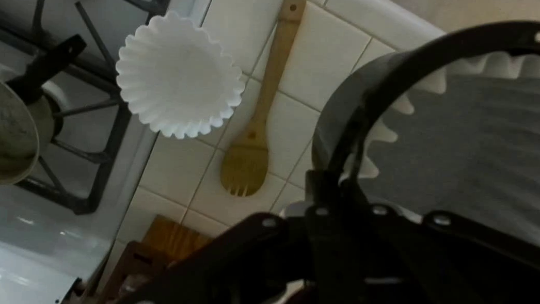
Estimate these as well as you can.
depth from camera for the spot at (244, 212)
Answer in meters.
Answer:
0.571
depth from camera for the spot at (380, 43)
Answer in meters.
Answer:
0.465
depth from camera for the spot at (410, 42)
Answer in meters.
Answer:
0.462
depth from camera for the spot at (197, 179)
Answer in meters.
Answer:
0.552
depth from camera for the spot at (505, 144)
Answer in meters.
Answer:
0.188
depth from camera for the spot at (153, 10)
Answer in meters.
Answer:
0.450
